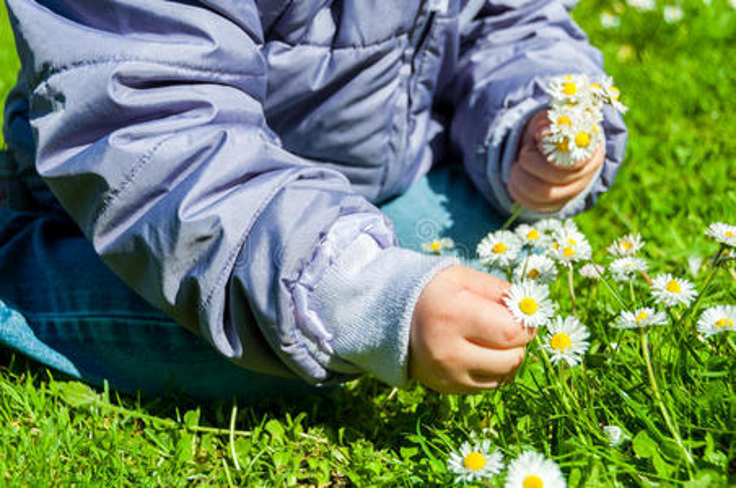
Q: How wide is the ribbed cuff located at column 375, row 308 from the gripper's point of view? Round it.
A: approx. 6 cm
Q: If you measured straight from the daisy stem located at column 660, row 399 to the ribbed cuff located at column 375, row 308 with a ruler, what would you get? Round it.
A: approx. 14 cm
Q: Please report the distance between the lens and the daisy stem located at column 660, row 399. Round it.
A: approx. 64 cm
